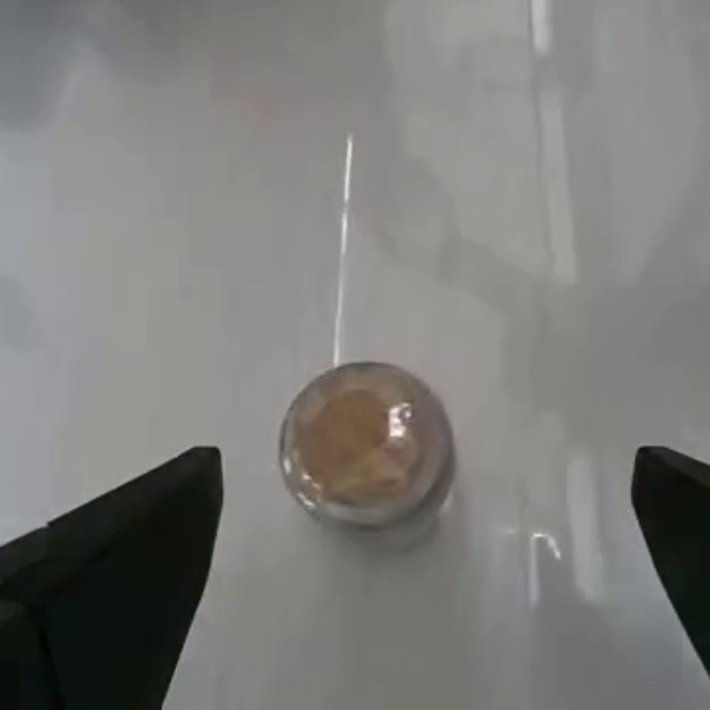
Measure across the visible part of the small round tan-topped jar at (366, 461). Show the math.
Actual size ≈ 3.6 cm
Endpoints: (366, 363), (366, 531)
Size in pixels = 531 − 363 = 168 px
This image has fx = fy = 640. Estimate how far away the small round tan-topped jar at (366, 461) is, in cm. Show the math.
Distance = focal length × actual size ÷ size in pixels = 640 × 3.6 ÷ 168 = 13.7 cm
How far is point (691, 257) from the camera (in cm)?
20.1
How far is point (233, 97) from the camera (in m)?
0.25
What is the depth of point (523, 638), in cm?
16.9
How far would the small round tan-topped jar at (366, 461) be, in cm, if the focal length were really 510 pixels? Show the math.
Distance = focal length × actual size ÷ size in pixels = 510 × 3.6 ÷ 168 = 10.9 cm
